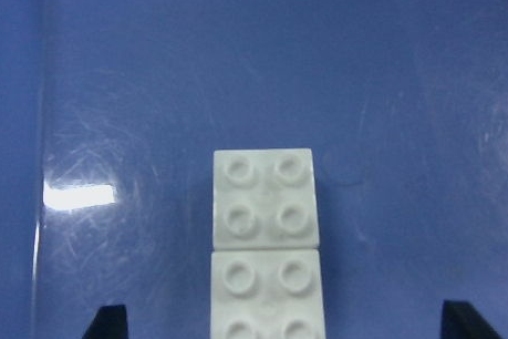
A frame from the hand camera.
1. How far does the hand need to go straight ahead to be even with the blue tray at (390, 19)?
6.4 centimetres.
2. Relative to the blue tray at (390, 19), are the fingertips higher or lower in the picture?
Lower.
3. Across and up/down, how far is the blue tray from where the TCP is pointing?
4.9 centimetres to the right, then 10.0 centimetres up.
